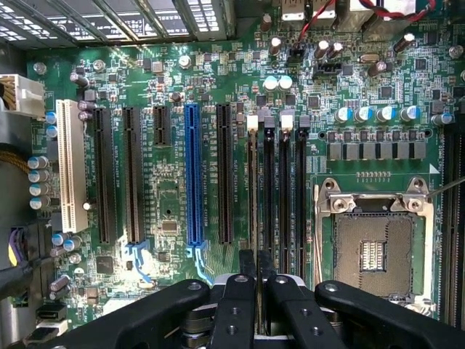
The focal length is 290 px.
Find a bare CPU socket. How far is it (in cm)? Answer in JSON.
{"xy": [374, 254], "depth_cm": 18.5}
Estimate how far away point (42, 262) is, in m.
0.185
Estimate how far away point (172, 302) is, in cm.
9.3
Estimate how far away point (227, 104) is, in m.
0.179
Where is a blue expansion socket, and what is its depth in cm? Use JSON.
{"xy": [192, 174], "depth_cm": 18.2}
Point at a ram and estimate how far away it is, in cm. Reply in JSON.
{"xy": [253, 211], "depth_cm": 18.5}
